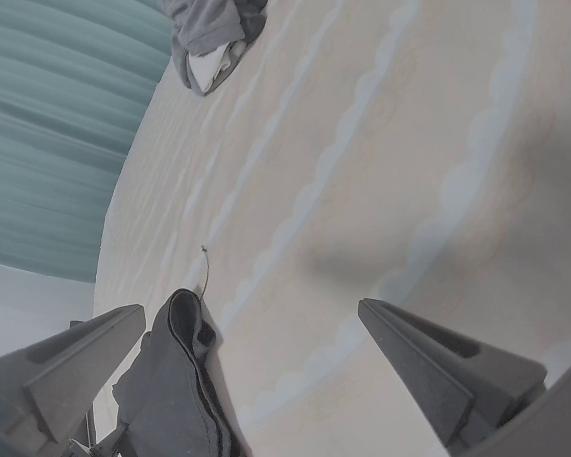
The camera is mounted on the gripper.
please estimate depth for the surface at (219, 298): The picture puts the surface at (219, 298) at a depth of 20.4 cm.
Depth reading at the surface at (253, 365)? The picture puts the surface at (253, 365) at a depth of 16.1 cm.
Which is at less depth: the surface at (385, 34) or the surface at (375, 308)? Of the surface at (385, 34) and the surface at (375, 308), the lower depth value goes to the surface at (375, 308).
